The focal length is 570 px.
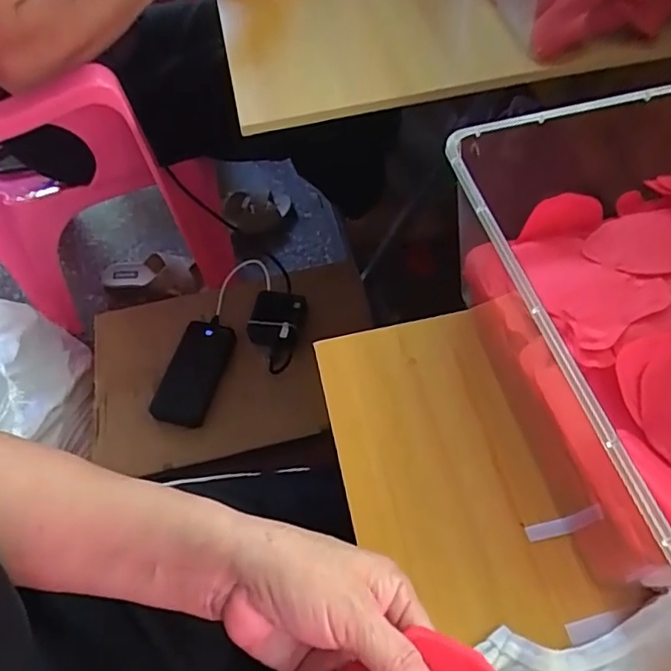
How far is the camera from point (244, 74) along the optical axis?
0.826m

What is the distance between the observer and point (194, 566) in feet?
0.929

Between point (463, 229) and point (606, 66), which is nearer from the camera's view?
point (463, 229)

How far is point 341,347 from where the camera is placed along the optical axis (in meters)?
0.470

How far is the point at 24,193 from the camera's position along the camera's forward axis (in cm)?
91.7

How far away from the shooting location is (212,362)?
0.838 m

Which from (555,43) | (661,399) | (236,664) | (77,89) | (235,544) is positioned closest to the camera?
(235,544)

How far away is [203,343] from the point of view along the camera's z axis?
0.848 metres

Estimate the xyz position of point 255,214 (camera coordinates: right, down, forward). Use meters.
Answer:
(-0.173, -0.262, 1.232)

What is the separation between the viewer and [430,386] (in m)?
0.445

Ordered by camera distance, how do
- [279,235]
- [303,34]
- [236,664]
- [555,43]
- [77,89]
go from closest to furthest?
[236,664] < [555,43] < [77,89] < [303,34] < [279,235]

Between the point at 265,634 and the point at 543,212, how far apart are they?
35.8 centimetres

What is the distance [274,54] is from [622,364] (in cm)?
62.9

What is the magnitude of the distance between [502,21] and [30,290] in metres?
0.869

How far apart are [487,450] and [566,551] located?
8.2 centimetres

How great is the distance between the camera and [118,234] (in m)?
1.270

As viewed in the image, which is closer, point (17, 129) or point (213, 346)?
point (17, 129)

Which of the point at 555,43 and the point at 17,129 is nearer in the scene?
the point at 555,43

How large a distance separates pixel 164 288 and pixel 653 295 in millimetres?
896

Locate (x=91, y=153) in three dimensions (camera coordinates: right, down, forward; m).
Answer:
(-0.342, -0.254, 0.797)

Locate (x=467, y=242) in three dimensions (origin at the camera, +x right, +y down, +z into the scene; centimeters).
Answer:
(10.6, -7.4, 45.6)

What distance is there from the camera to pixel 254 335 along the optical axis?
2.778 feet

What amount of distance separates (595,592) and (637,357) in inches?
5.96
